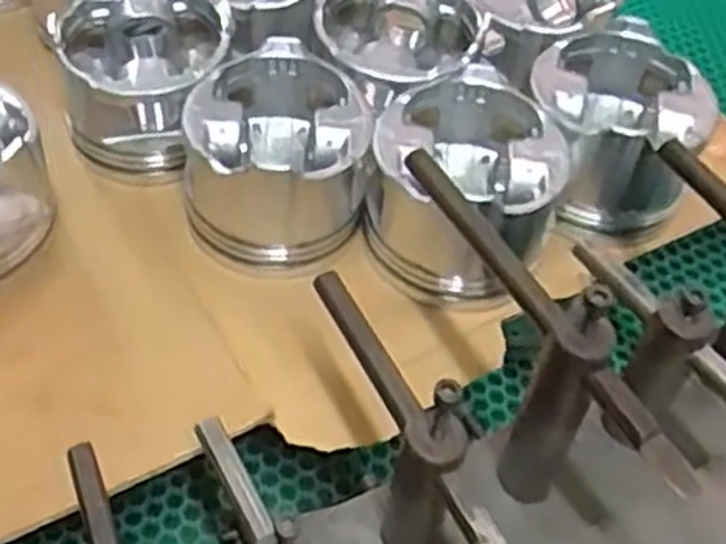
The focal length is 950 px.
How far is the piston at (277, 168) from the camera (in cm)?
51.7
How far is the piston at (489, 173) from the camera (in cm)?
50.9
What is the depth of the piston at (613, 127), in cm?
54.2
